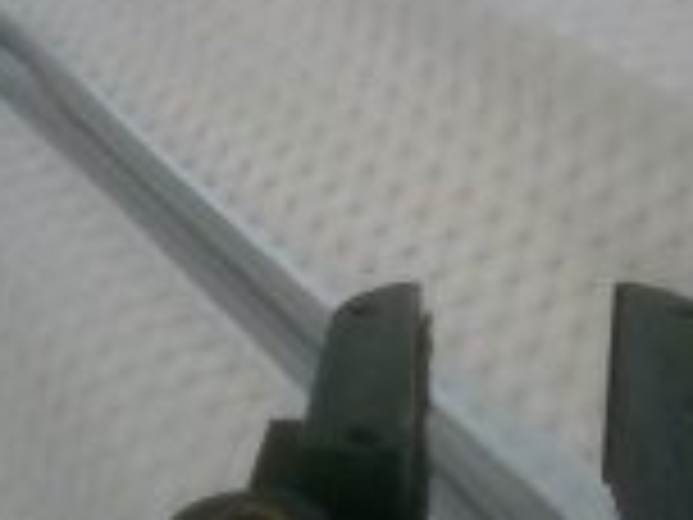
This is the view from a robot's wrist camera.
(1) How far from the camera would you say the zipper at 148,184 is?
(a) 118 millimeters
(b) 205 millimeters
Solution: b
(2) Compute the depth of pixel 544,262 in camera coordinates.
(a) 317 millimeters
(b) 169 millimeters
(c) 597 millimeters
(d) 90 millimeters
Solution: b
(3) Could you check which is nearer to the camera, pixel 353,467 or pixel 102,453?
(a) pixel 102,453
(b) pixel 353,467
Solution: b
